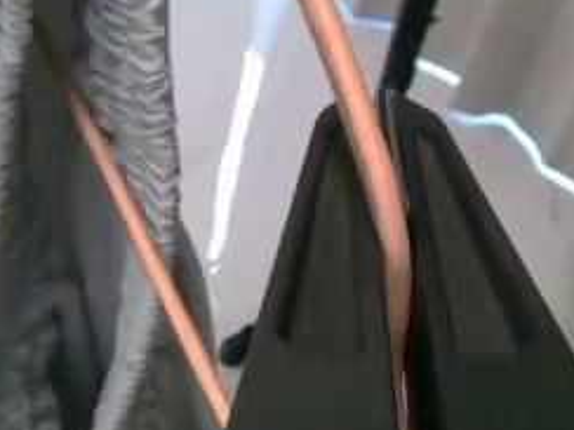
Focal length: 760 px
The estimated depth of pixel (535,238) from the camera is 1.51 metres.
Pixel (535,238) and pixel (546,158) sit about 0.23 metres from each other.
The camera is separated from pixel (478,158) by 1.66 metres.
